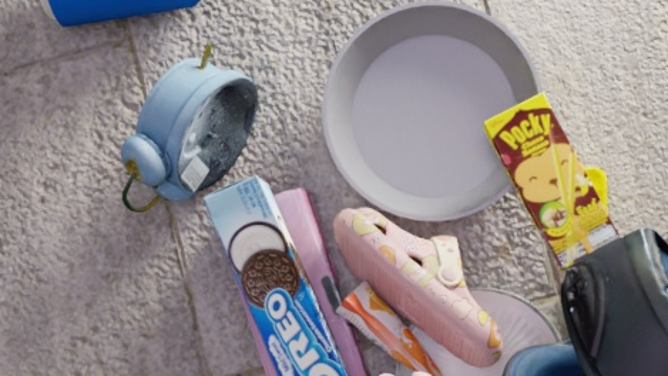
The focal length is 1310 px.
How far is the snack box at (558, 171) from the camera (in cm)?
115.1
